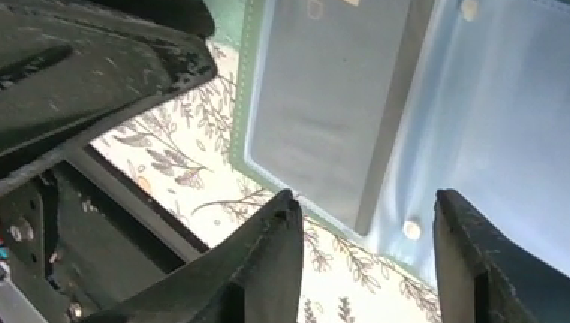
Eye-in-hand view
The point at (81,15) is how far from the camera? 159 mm
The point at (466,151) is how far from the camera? 169 mm
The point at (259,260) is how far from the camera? 102 mm
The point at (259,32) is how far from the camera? 215 mm
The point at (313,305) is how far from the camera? 251 mm
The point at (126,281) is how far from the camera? 347 mm
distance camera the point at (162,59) 169 mm
